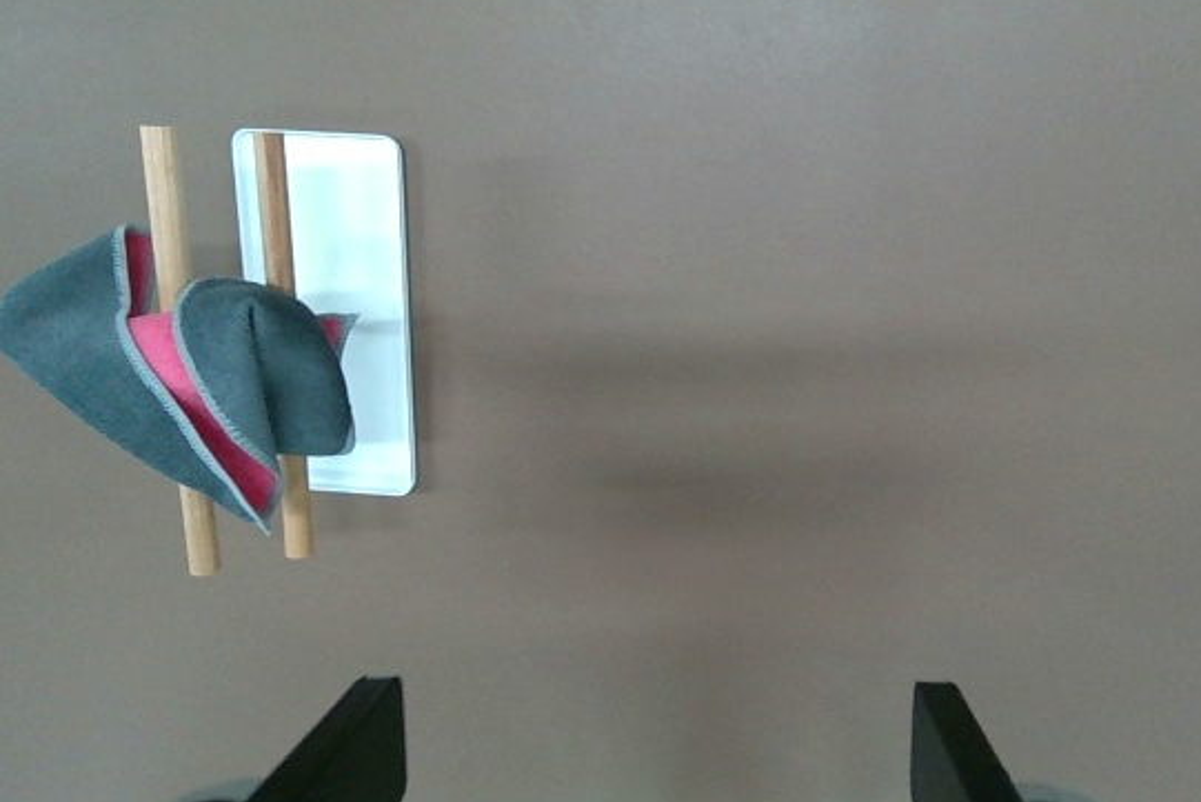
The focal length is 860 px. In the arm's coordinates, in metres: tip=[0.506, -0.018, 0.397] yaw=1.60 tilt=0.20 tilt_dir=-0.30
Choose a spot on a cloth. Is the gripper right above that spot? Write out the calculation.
Cloth: at (189, 385)
Where the gripper would land: (741, 294)
Error right in the picture: about -0.267 m
Error up in the picture: about -0.012 m
Picture right, in the arm's axes = (cos(yaw), sin(yaw)) = (cos(1.60), sin(1.60)) = (-0.029, 1.000)
Picture up, in the arm's axes = (-sin(yaw), cos(yaw)) = (-1.000, -0.029)
Move = error right * picture right + error up * picture up = -0.267 * (-0.029, 1.000) + (-0.012) * (-1.000, -0.029) = (0.020, -0.267) m
Target = tip + move = (0.506, -0.018) + (0.020, -0.267) = (0.526, -0.285) m
Distance to move = sqrt(0.020^2 + (-0.267)^2) = 0.268 m
Lined up (within 0.02 m)? 0.268 >= 0.02, so no
